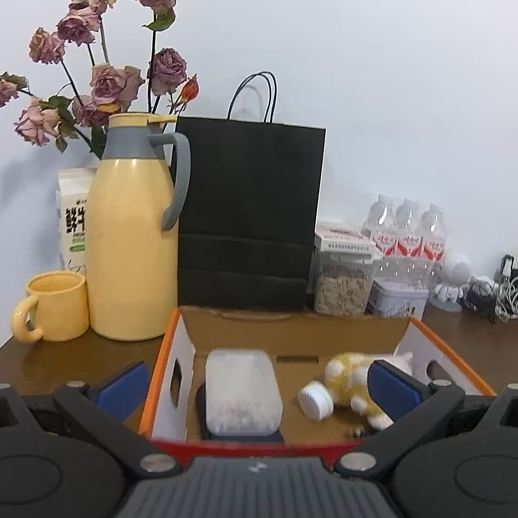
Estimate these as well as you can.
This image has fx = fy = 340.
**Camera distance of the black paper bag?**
57.1 centimetres

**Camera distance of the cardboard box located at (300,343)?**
45.1 centimetres

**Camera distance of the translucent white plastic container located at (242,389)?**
28.7 centimetres

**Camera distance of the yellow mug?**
41.0 centimetres

